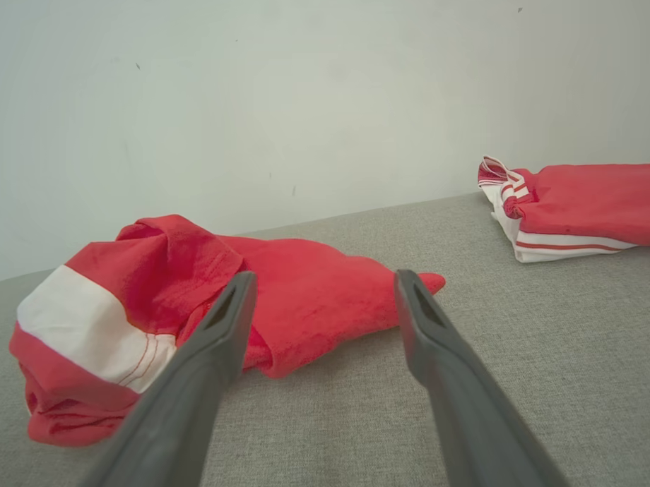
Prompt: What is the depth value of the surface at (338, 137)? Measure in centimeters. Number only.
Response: 59.2

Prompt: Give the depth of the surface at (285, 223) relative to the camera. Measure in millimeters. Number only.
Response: 661

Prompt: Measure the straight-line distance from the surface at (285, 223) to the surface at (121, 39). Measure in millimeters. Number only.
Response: 382

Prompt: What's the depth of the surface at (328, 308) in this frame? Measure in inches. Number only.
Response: 8.0

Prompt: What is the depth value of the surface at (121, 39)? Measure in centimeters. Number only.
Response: 56.4

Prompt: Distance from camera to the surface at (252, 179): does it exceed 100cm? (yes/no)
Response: no

